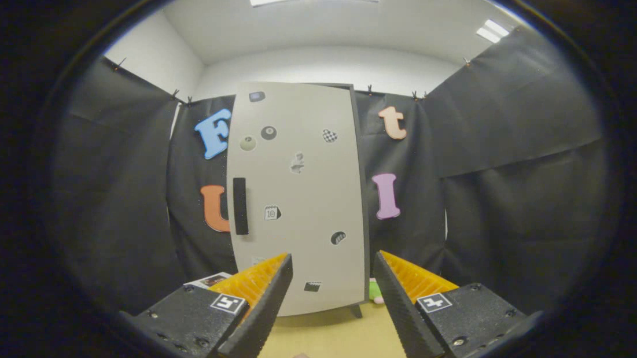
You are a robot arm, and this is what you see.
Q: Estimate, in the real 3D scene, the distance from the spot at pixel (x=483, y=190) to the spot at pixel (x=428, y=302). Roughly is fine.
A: It comes to 1007 millimeters.
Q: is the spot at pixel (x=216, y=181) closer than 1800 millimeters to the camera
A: Yes.
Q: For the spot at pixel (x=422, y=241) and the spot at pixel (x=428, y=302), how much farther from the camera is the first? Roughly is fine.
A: Just about 897 millimeters.
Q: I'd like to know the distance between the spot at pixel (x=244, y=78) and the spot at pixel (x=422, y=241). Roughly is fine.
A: I get 1939 millimeters.
